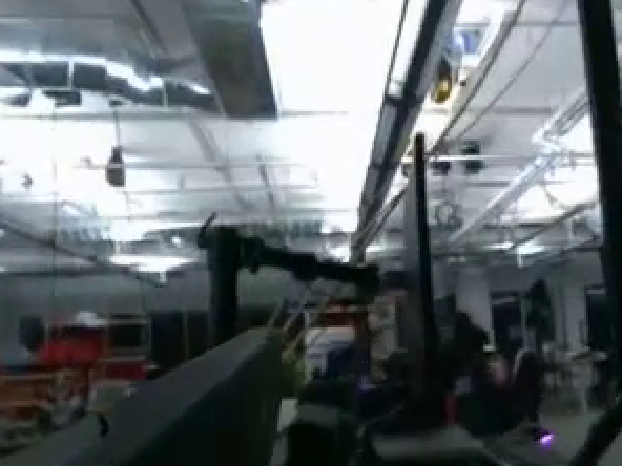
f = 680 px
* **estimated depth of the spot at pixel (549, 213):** 4.323 m
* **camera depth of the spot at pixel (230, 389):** 0.089 m
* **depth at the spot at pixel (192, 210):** 4.908 m
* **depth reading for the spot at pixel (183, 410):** 0.080 m
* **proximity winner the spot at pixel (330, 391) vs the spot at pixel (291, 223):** the spot at pixel (330, 391)
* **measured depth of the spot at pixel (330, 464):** 0.626 m
